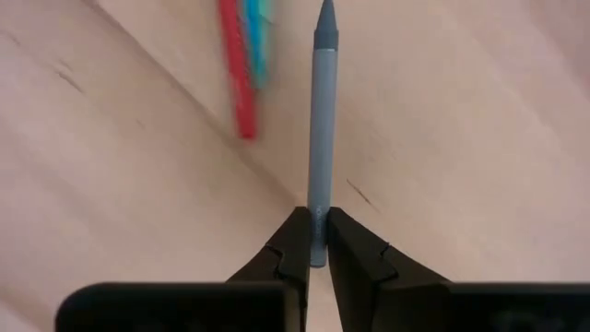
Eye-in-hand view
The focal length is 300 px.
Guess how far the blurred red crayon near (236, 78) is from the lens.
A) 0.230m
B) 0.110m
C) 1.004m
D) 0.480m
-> B
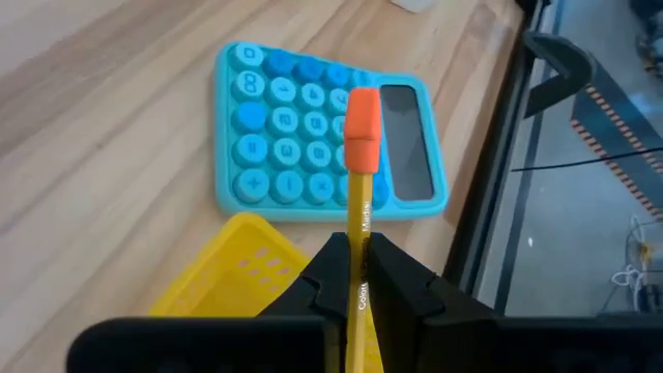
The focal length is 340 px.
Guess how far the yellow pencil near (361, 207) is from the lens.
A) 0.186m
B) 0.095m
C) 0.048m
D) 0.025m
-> B
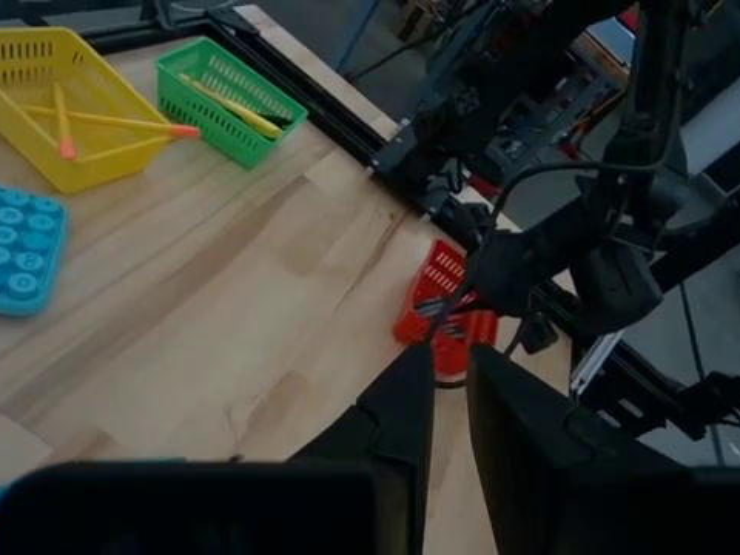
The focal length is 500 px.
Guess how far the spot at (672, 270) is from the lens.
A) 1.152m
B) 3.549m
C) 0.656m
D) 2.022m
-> C
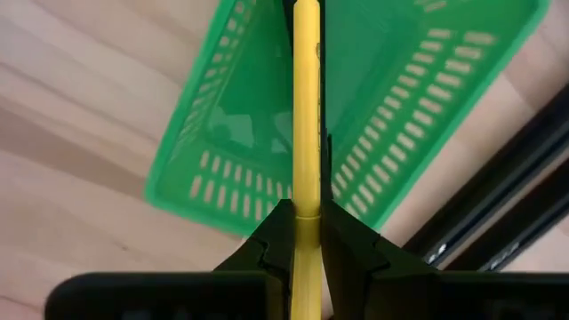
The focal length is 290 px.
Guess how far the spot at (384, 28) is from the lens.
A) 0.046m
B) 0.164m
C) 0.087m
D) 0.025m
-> B
